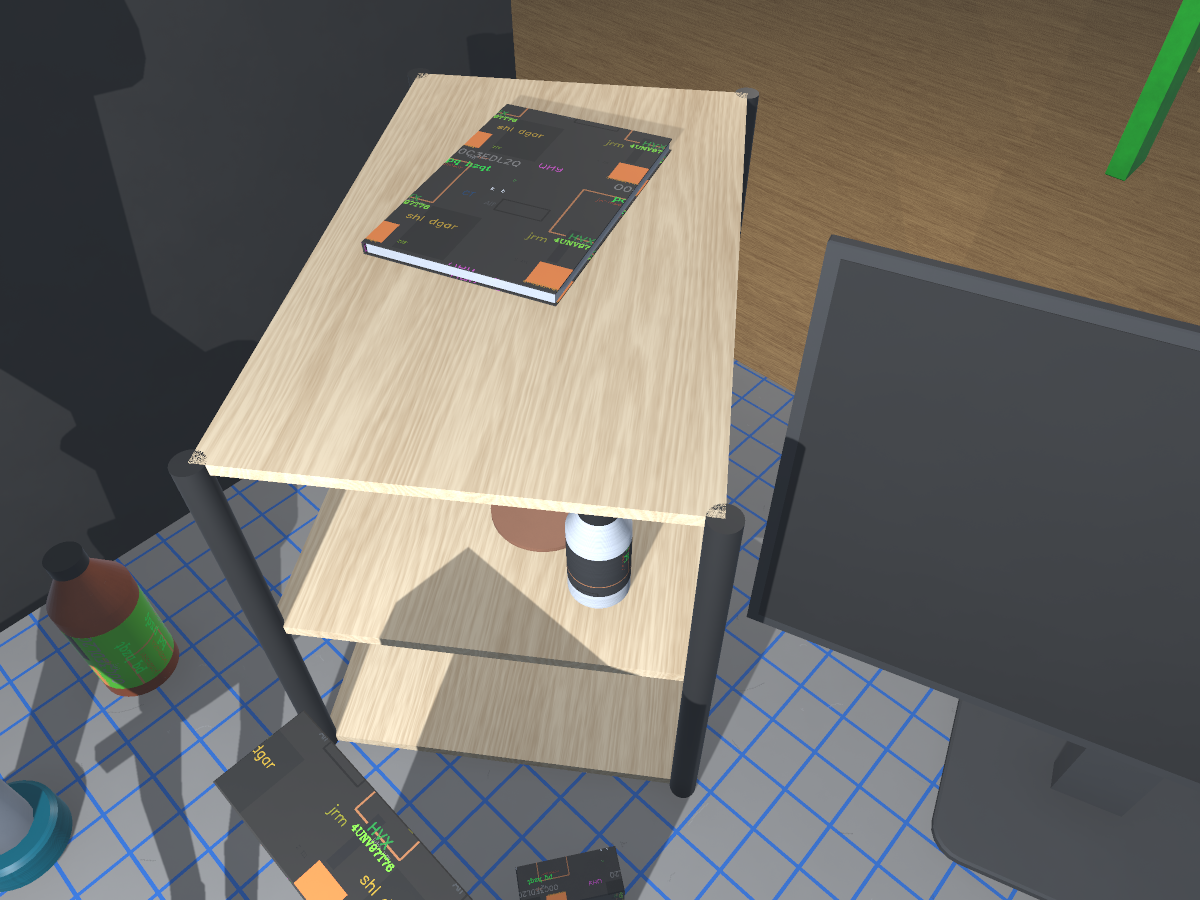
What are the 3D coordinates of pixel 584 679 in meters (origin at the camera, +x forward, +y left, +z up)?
(0.823, 0.014, -0.208)

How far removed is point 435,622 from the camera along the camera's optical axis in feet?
2.164

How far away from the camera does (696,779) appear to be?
744 millimetres

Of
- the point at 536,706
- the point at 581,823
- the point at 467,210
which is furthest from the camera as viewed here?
the point at 536,706

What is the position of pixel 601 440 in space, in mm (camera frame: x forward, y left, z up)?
(540, -1, 6)

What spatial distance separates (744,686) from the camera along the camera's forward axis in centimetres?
82.8

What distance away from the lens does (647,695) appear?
0.812 metres

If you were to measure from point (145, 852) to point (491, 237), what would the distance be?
22.12 inches

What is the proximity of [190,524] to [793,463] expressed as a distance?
662 mm

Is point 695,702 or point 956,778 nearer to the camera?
point 695,702

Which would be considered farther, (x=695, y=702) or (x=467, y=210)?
(x=467, y=210)

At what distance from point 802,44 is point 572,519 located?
123.05 inches

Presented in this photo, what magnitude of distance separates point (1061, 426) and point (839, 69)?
2.981 m

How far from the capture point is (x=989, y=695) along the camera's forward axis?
0.689m

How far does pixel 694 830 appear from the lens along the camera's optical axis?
0.741 metres

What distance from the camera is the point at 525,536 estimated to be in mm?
707

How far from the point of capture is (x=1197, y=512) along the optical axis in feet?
1.643

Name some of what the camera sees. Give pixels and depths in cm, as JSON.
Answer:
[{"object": "bottle", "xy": [598, 558], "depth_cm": 62.2}]
